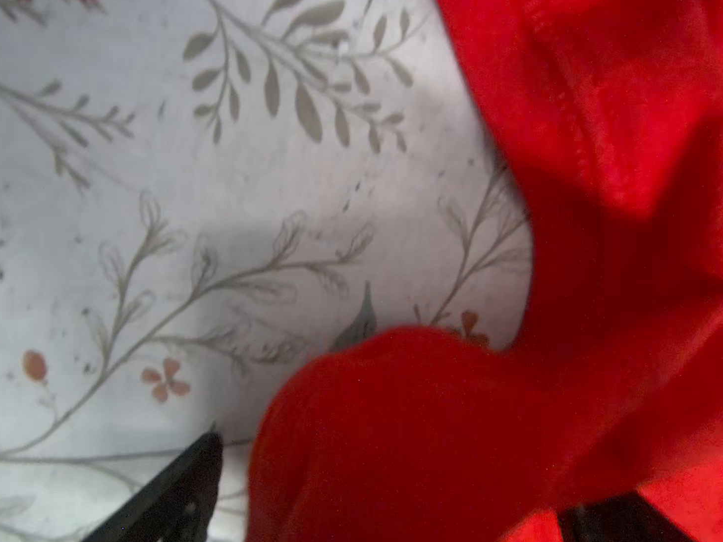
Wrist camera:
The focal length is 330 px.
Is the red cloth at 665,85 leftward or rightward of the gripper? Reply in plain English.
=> To grasp the red cloth at 665,85, the jaws have to slide right.
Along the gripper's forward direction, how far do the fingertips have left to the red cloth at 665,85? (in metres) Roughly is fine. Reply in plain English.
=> Only counting the approach direction, the red cloth at 665,85 is forward of the fingertip plane by 0.02 m.
